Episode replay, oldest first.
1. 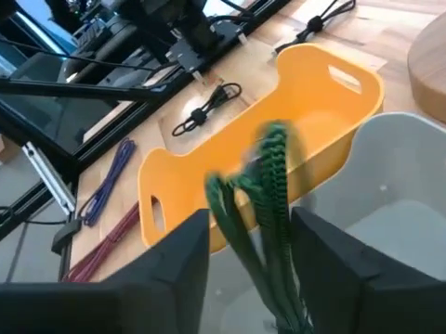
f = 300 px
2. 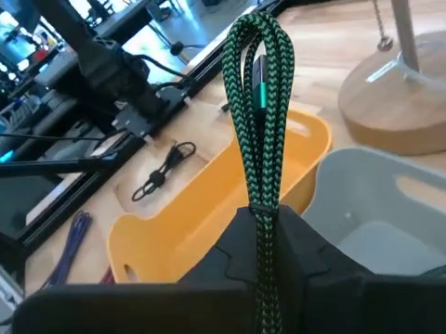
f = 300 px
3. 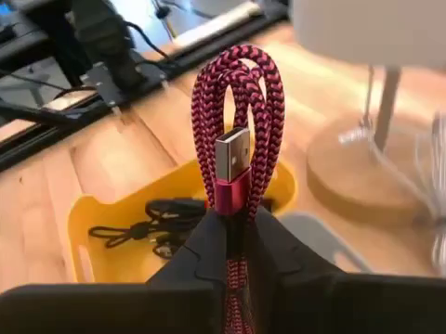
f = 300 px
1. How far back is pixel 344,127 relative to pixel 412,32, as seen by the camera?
Pixel 344,127 is farther from the camera than pixel 412,32 by 190 millimetres.
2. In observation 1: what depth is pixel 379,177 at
Looking through the camera, pixel 379,177 is about 200 millimetres away.
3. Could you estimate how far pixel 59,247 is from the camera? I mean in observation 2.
The camera depth at pixel 59,247 is 501 millimetres.
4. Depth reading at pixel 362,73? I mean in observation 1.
Along the camera's viewing axis, pixel 362,73 is 217 millimetres out.
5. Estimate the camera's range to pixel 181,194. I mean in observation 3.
The camera is separated from pixel 181,194 by 355 millimetres.
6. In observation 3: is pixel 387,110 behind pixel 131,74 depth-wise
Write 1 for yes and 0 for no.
0
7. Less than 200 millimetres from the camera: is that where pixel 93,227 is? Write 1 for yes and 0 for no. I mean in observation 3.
0
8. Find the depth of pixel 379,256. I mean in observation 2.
Pixel 379,256 has a depth from the camera of 214 millimetres.
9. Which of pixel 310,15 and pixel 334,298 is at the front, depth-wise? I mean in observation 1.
From the camera's viewpoint, the closer of pixel 310,15 and pixel 334,298 is pixel 334,298.
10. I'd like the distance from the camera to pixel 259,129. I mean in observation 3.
Seen from the camera, pixel 259,129 lies at a depth of 90 millimetres.
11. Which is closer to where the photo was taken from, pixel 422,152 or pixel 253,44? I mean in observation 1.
Measured from the camera, the closer of pixel 422,152 and pixel 253,44 is pixel 422,152.
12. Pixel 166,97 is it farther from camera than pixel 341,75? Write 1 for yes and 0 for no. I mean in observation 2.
1
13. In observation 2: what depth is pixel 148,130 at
Pixel 148,130 is at a depth of 571 millimetres.
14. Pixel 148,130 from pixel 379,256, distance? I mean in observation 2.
In the real scene, pixel 148,130 and pixel 379,256 are separated by 459 millimetres, point to point.
